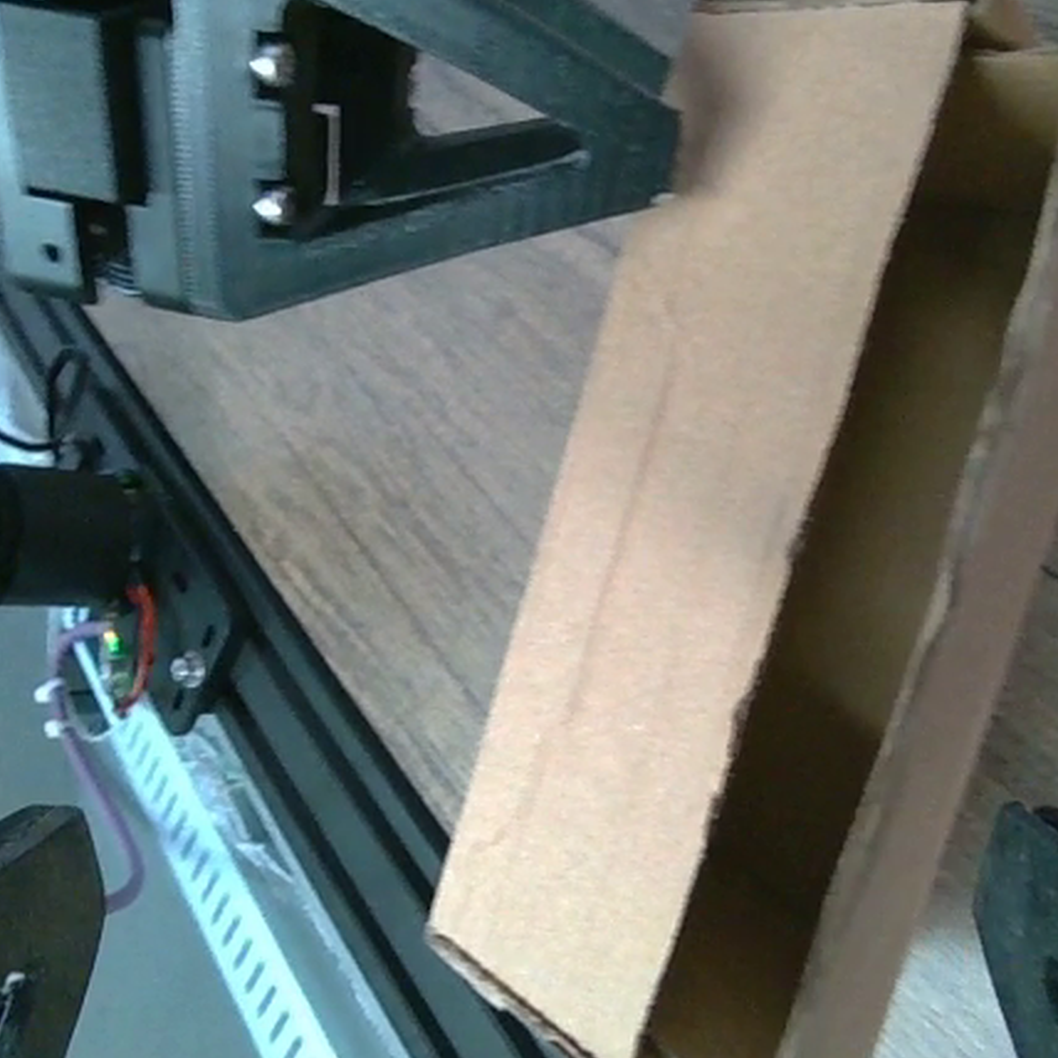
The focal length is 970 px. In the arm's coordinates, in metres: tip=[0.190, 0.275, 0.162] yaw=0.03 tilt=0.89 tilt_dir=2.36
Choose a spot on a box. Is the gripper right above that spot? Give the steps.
Box: pixel (866, 317)
Going straight down, the gripper lands at: (988, 758)
Offset right in the image ≈ 0.014 m, after correcting for the viewing angle (in raw pixels, the point is left of the landing spot)
Offset up in the image ≈ 0.070 m
Image right, in the arm's axes = (cos(yaw), sin(yaw)) = (cos(0.03), sin(0.03)) = (1.000, 0.030)
Image up, in the arm's axes = (-sin(yaw), cos(yaw)) = (-0.030, 1.000)
Move = offset right × image right + offset up × image up = 0.014 × (1.000, 0.030) + 0.070 × (-0.030, 1.000) = (0.012, 0.070) m
Target = tip + move = (0.190, 0.275) + (0.012, 0.070) = (0.202, 0.345) m
Distance to move = √(0.012² + 0.070²) = 0.071 m
Lined up (within 0.02 m)? 0.071 ≥ 0.02, so no
